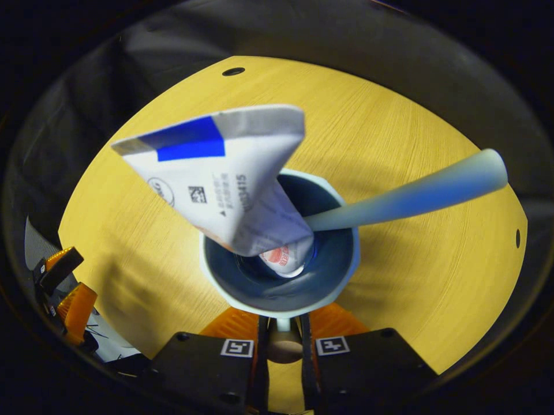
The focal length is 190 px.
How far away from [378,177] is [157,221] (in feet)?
0.910

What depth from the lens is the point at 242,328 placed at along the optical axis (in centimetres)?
7.7

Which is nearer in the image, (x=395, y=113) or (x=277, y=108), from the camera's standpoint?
(x=277, y=108)

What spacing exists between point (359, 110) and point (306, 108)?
0.277ft

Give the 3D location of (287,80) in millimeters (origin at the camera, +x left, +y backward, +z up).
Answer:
(-18, -277, 275)

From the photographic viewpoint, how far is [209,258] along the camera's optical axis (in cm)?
8.3

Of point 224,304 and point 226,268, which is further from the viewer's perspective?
point 224,304

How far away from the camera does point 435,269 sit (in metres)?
0.152

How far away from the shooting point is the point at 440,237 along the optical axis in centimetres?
16.3

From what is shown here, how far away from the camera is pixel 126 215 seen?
0.208 meters

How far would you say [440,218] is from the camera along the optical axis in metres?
0.171

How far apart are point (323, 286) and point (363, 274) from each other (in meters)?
0.106

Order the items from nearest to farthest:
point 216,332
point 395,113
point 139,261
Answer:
point 216,332, point 139,261, point 395,113

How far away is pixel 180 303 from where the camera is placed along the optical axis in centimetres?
16.9

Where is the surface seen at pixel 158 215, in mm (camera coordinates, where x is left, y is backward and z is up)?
(151, -203, -11)

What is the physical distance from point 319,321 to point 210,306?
13.9 cm

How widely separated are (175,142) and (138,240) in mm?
239

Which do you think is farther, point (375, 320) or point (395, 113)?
point (395, 113)

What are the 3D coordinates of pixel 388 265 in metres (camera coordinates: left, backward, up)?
(-0.119, -0.163, -0.069)

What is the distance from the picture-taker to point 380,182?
19.1cm

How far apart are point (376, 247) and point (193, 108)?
0.365 m

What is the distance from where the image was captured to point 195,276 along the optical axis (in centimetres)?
17.8

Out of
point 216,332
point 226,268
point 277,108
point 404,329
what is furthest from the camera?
point 404,329
